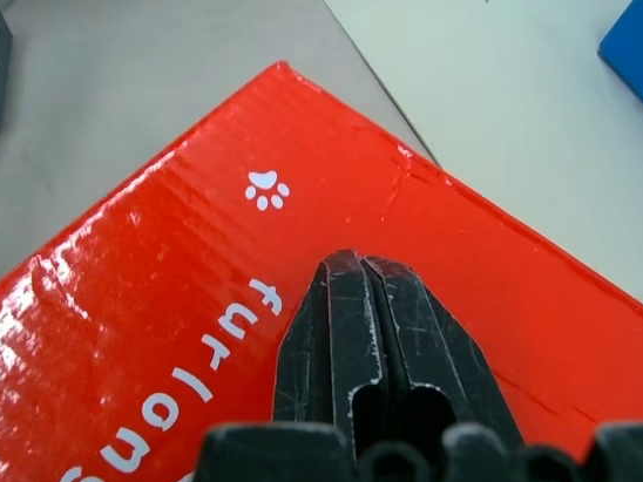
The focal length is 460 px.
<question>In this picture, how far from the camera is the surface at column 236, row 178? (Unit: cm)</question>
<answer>Approximately 12.0 centimeters.</answer>
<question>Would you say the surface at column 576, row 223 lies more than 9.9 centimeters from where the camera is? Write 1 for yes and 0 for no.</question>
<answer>1</answer>
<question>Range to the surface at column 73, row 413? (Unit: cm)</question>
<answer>Approximately 8.8 centimeters.</answer>
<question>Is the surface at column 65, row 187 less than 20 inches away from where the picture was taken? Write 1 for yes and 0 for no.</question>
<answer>1</answer>
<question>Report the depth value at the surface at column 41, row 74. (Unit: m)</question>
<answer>Approximately 0.199 meters.</answer>
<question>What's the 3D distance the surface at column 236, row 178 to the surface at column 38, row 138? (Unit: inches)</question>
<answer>Approximately 4.5 inches.</answer>
